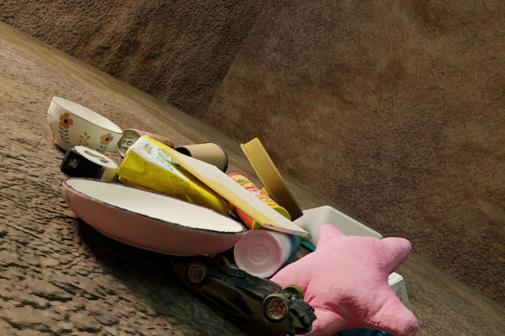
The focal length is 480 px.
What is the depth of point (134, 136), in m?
0.914
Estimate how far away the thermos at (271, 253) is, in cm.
71.6
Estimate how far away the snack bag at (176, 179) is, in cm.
73.3
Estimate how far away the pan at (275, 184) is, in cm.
108.7
